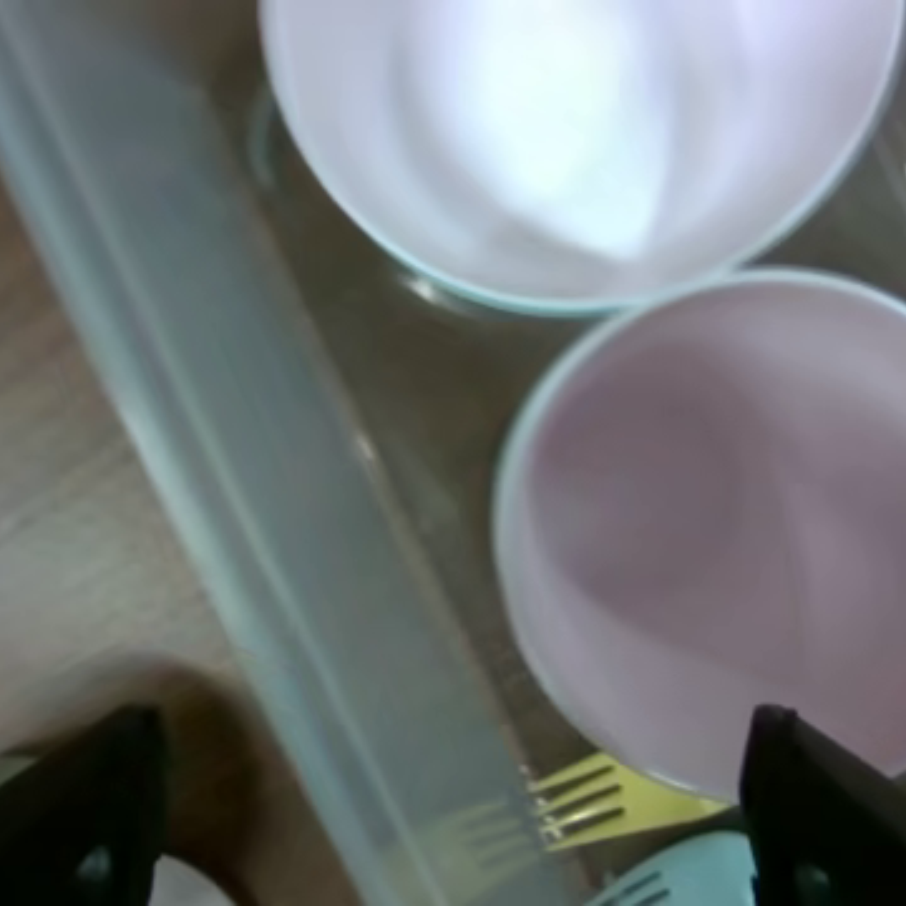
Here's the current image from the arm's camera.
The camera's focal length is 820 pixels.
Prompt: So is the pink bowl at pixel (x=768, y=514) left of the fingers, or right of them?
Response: right

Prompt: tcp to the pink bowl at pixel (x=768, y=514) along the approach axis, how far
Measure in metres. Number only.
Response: 0.111

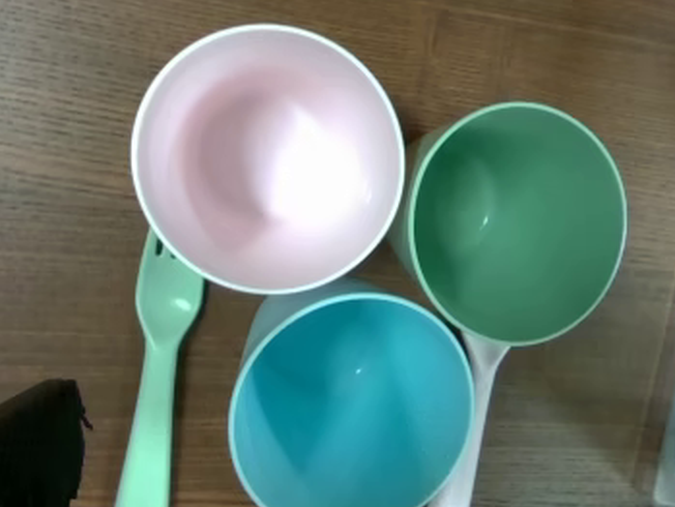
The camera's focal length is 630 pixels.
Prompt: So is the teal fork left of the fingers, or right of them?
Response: left

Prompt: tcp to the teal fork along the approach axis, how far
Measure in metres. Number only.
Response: 0.135

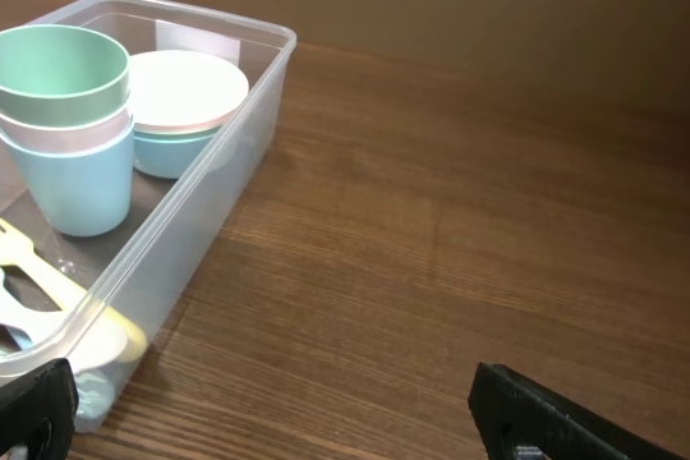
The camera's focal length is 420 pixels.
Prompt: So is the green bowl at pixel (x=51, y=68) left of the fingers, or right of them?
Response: left

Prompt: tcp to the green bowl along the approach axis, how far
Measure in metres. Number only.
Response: 0.203

